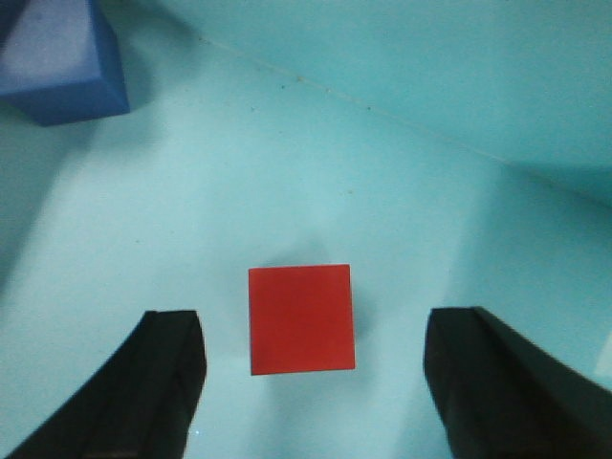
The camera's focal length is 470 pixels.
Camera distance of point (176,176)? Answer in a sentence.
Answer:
It's about 0.20 metres away.
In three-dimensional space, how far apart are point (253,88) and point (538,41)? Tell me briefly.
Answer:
About 0.12 metres apart.
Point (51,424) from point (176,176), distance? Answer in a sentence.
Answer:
I get 0.13 metres.
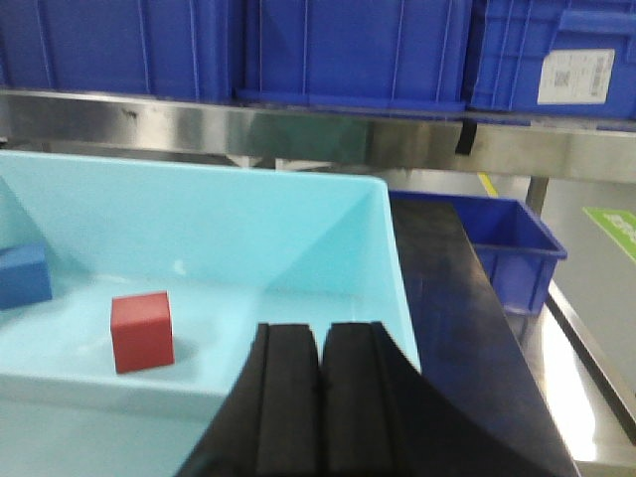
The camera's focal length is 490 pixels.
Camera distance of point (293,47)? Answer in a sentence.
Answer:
It's about 0.73 metres away.
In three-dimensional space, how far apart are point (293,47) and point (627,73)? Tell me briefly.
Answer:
About 0.49 metres apart.
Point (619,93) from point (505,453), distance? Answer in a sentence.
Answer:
I get 0.82 metres.
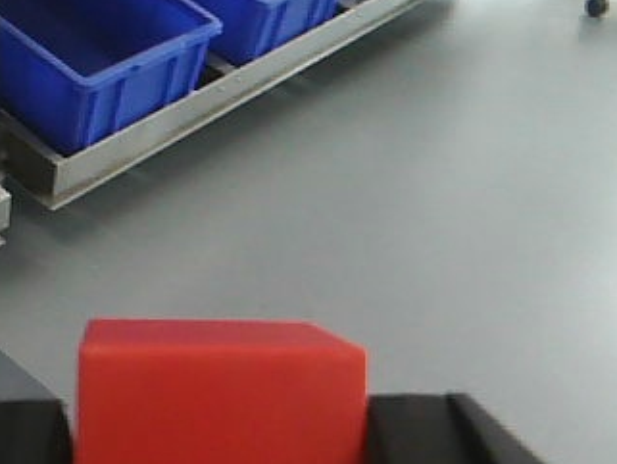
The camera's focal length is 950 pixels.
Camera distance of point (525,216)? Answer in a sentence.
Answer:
It's about 1.98 metres away.
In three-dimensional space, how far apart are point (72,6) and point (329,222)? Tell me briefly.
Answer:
About 0.65 metres apart.
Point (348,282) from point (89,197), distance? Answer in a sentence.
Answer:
I get 0.53 metres.
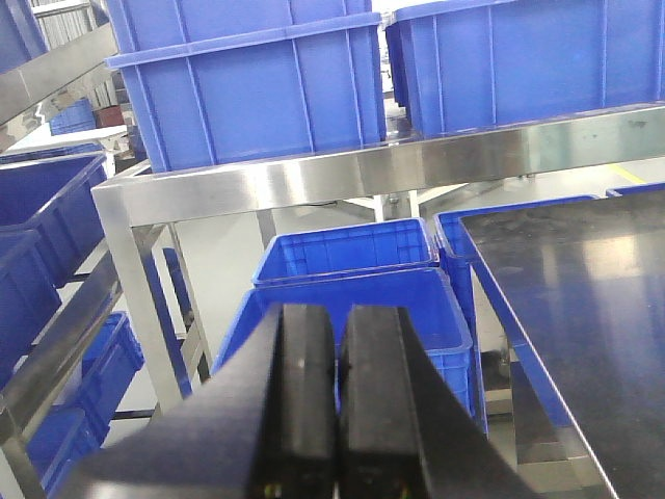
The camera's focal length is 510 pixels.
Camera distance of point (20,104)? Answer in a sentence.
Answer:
It's about 0.89 metres away.
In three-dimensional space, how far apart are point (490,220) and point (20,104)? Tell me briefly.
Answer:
About 0.80 metres apart.
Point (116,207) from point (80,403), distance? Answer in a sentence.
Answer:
I get 0.67 metres.
